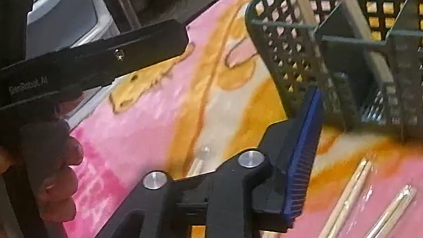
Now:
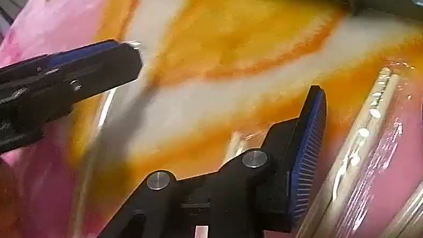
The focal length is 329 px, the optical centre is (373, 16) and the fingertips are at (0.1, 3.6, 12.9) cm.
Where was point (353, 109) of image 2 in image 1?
[344, 182]
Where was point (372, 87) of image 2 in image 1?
[355, 170]
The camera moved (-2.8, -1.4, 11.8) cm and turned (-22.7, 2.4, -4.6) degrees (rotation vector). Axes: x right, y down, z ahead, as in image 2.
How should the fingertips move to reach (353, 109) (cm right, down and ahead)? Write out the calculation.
In image 1: (344, 182)
Lens distortion: too large to triangulate
Estimated depth ≈ 13.3 cm
Right of the camera = (x − centre x) × depth / focal length = (353 − 373) × 13.3 / 329 = -0.8 cm
Down from the camera = (y − centre y) × depth / focal length = (109 − 16) × 13.3 / 329 = 3.8 cm
From the fingertips = (right, down, depth) − fingertips = (-0.8, 3.8, 13.3) − (0.1, 3.6, 12.9) = (-0.9, 0.2, 0.4) cm
Between the fingers? yes
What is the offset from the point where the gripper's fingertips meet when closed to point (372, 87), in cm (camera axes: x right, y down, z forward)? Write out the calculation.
In image 1: (355, 170)
Lens distortion: too large to triangulate
Estimated depth ≈ 13.9 cm
Right of the camera = (x − centre x) × depth / focal length = (372 − 373) × 13.9 / 329 = 0.0 cm
Down from the camera = (y − centre y) × depth / focal length = (87 − 16) × 13.9 / 329 = 3.0 cm
From the fingertips = (right, down, depth) − fingertips = (0.0, 3.0, 13.9) − (0.1, 3.6, 12.9) = (-0.1, -0.6, 1.0) cm
Between the fingers? maybe
